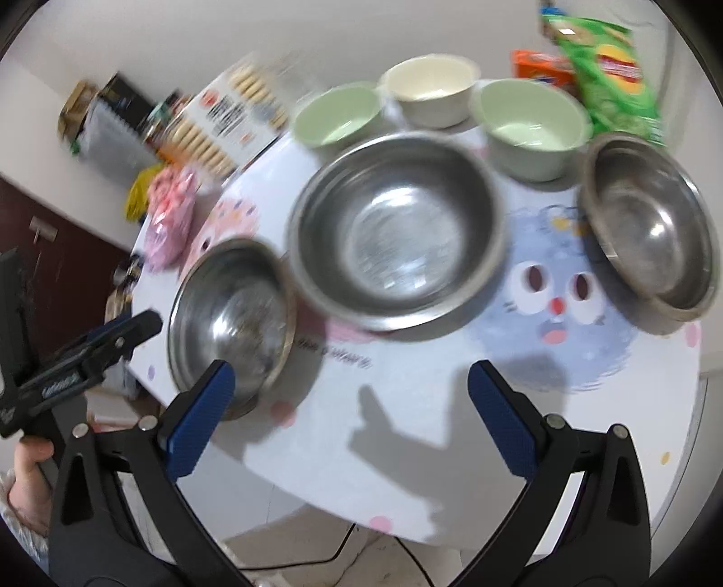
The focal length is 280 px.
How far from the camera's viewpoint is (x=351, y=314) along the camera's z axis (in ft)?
0.65

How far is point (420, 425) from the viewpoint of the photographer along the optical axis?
0.641 feet

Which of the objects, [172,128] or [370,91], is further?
[172,128]

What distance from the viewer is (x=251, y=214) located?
358 mm

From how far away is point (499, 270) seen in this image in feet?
0.69

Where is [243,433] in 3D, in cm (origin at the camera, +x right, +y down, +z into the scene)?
(-11.4, 16.1, 25.2)

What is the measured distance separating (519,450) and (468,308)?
159 mm

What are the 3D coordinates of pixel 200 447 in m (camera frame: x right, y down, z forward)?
(-0.049, 0.054, 0.070)

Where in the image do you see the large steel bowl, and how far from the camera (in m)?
(398, 230), 0.260 m

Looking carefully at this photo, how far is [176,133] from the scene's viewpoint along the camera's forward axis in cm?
32.5

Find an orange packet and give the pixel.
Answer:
[540,68]

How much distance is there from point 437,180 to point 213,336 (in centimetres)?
29.8

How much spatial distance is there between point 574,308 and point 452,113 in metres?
0.23

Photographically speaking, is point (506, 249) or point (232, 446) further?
point (232, 446)

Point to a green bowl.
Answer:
[336, 114]

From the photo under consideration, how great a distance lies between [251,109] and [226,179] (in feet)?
0.41

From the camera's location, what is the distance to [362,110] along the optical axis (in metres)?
0.31

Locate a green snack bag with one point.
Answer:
(610, 76)

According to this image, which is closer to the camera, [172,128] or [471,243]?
[471,243]

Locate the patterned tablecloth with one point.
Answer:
[406,406]

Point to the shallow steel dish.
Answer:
(650, 225)

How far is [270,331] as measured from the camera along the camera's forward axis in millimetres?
275

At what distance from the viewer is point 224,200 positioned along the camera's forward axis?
40.2cm
